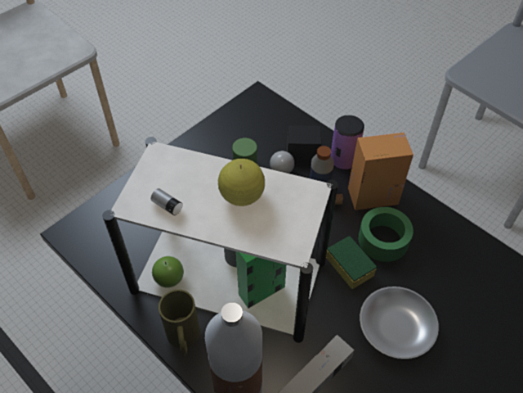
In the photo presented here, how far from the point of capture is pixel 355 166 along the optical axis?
129.0cm

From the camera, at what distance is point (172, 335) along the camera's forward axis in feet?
3.630

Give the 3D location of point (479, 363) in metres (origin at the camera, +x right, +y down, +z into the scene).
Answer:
(0.411, 0.314, 1.130)

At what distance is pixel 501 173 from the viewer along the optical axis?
2.285m

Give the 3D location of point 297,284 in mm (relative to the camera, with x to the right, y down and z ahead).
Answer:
(73, 179, 1223)

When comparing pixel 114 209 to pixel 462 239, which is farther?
pixel 462 239

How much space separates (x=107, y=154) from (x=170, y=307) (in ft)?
4.394

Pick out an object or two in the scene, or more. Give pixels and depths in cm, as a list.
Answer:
- box (379,170): 124.3 cm
- sponge (350,262): 122.0 cm

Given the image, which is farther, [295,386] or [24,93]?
[24,93]

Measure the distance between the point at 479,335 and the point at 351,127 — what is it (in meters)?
0.507

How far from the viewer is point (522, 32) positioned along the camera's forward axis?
2.073 m

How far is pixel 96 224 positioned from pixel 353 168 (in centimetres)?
57.8

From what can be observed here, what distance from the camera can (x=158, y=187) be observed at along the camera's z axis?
3.434ft

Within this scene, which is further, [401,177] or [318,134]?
[318,134]

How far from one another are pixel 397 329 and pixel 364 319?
0.067m

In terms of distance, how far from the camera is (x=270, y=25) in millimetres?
2831

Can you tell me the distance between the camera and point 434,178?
2.273 metres

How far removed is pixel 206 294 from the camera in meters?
1.209
